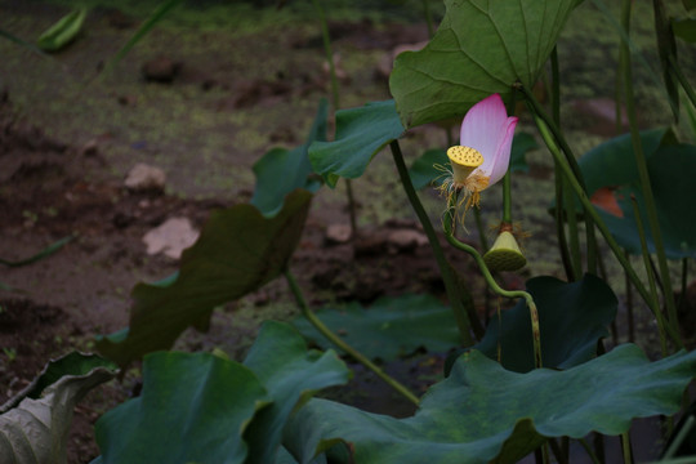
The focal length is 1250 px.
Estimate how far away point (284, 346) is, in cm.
103.8
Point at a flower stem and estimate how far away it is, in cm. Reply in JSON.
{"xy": [599, 221], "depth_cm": 112.4}
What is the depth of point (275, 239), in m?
1.23
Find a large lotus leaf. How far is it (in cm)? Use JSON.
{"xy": [210, 276], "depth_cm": 122.3}
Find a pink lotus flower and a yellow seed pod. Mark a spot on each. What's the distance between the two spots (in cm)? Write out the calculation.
Pink lotus flower: at (480, 151), depth: about 108.4 cm
Yellow seed pod: at (505, 254), depth: about 107.6 cm
Offset in the image plane: about 9.2 cm
Depth offset = 108.4 - 107.6 = 0.8 cm
Straight-line distance = sqrt(offset in the image plane^2 + depth offset^2) = sqrt(9.2^2 + 0.8^2) = 9.2 cm
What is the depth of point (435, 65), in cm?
111.7
